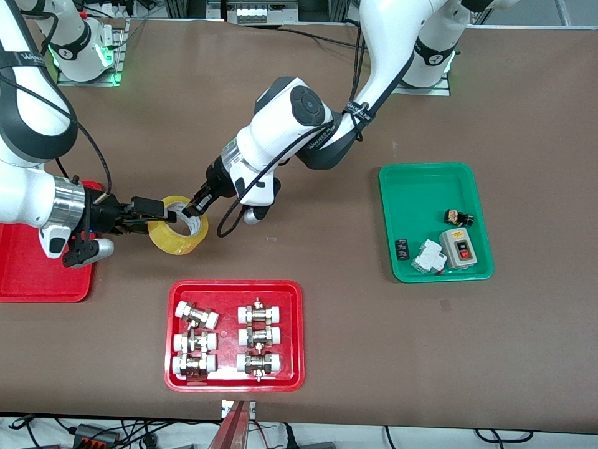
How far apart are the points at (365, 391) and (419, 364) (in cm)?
15.0
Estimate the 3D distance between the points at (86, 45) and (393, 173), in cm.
96.3
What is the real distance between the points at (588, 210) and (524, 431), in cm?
62.6
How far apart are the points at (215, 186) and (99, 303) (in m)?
0.53
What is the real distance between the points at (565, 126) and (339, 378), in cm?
101.5
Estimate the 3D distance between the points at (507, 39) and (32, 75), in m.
1.43
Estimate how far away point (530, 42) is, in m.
1.32
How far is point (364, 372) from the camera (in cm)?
99.5
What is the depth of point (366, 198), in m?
1.14
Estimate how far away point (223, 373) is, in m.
0.99
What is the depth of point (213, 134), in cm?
121.2
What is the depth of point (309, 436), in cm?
95.4
